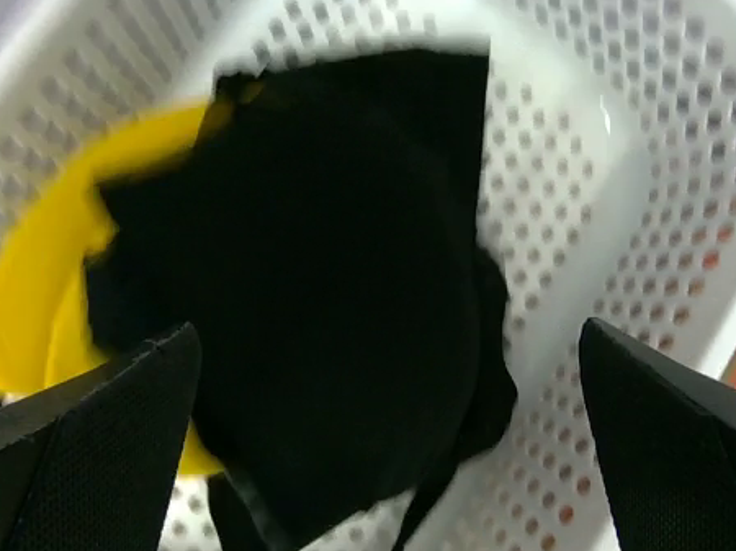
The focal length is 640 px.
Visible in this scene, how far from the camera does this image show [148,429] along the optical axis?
0.394 ft

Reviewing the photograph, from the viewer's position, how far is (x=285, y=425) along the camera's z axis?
0.212 m

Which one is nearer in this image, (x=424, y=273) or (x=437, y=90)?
(x=424, y=273)

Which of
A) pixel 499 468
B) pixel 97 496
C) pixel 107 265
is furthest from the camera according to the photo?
pixel 499 468

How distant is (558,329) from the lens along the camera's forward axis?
0.275 metres

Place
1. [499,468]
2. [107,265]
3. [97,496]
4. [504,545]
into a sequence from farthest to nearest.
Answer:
[499,468], [504,545], [107,265], [97,496]

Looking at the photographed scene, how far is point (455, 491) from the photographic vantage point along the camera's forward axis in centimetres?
27.0

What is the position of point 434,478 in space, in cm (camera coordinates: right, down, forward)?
(2.7, 8.2, 26.0)

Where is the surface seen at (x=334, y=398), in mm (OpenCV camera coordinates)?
(-11, 41, 215)

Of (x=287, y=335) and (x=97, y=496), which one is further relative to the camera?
(x=287, y=335)

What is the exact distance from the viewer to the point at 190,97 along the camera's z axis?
264mm

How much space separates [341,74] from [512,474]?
170 millimetres

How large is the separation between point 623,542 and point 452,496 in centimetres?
15.6

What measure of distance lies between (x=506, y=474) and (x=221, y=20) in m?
0.218

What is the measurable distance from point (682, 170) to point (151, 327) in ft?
0.674

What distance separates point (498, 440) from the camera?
265mm

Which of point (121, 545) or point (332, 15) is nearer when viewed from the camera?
point (121, 545)

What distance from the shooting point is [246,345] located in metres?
0.209

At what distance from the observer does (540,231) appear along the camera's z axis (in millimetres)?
279

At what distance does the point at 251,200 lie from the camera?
0.685 ft

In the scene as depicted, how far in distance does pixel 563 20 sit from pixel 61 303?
22.2cm

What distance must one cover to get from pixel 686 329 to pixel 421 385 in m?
0.092

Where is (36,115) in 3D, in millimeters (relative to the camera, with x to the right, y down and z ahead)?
(-110, -53, 213)
